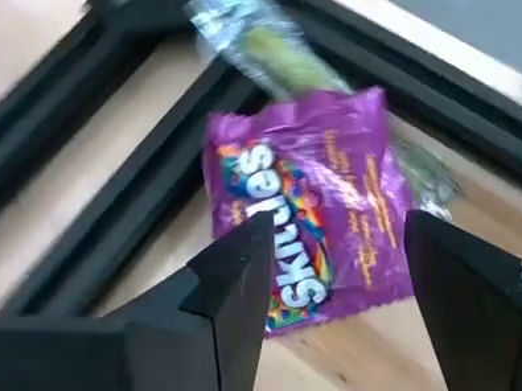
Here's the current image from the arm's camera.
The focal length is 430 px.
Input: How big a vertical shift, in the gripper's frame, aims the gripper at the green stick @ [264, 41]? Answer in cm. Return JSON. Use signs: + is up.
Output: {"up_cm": 4.2}
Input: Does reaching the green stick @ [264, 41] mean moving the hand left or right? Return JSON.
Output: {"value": "left"}
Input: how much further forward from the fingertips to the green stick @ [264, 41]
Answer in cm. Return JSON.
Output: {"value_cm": 6.1}
